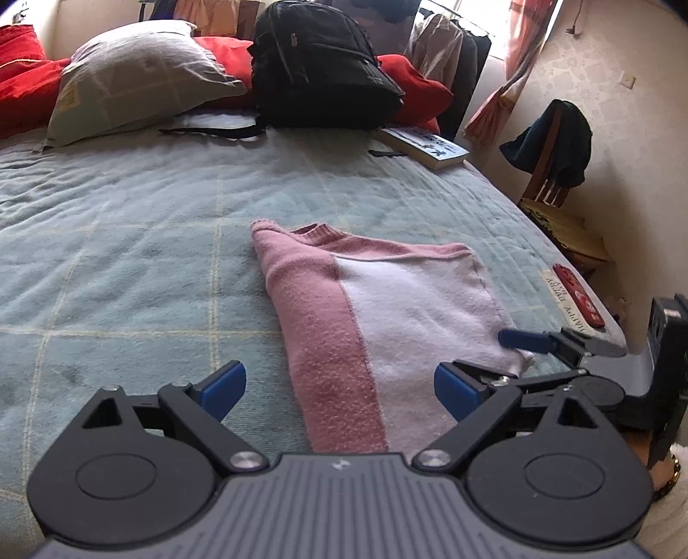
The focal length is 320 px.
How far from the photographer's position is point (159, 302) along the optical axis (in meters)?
0.250

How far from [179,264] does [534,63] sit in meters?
2.178

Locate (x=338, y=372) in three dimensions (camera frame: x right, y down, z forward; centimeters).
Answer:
(-0.1, 5.5, 21.3)

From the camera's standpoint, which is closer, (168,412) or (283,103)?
(168,412)

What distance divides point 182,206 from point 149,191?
0.069m

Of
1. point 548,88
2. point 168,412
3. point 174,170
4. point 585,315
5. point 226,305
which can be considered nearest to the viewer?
point 168,412

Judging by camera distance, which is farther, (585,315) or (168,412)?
(585,315)

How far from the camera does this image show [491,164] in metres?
1.830

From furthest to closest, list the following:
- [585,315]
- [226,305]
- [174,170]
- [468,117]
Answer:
[468,117] > [585,315] > [174,170] > [226,305]

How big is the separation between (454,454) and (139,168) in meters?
0.525

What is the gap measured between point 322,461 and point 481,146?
230.2 centimetres

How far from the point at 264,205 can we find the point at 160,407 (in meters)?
0.349

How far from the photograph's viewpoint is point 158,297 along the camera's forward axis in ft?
0.830

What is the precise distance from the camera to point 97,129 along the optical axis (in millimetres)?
436

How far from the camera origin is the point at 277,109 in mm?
587

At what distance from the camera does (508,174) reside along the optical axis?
5.620ft

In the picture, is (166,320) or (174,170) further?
(174,170)

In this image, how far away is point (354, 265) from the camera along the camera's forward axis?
290 mm

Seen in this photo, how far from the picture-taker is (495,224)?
59.4 centimetres

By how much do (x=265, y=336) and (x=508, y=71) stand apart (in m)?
2.220

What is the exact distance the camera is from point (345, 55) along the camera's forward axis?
573 millimetres

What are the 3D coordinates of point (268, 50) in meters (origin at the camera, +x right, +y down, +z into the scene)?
(-0.154, -0.521, 0.537)

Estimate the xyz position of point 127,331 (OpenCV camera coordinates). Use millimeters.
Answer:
(-174, 33, 220)
